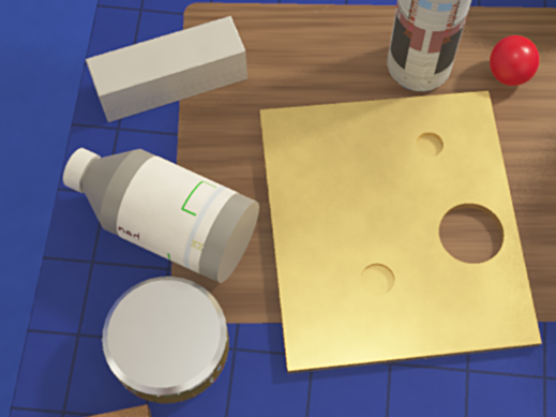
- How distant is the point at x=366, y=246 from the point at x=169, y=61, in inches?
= 8.1
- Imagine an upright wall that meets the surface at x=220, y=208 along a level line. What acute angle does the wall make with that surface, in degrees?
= 78
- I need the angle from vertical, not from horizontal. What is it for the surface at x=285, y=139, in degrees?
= 90
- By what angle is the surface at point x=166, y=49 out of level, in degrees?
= 0
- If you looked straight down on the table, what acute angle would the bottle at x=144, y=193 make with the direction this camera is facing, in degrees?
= 62
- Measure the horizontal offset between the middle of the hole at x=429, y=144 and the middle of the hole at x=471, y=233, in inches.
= 3.2
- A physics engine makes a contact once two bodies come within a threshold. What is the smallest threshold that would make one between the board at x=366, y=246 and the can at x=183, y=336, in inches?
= 1.5
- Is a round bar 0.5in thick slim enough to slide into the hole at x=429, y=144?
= Yes
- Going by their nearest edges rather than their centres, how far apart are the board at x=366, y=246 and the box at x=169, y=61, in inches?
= 1.4
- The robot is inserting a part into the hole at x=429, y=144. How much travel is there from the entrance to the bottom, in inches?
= 0.2
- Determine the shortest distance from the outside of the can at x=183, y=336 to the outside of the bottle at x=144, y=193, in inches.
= 0.3
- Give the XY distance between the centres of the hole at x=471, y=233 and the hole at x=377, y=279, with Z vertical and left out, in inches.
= 3.2
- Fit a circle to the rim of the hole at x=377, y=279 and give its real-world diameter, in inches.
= 1.0
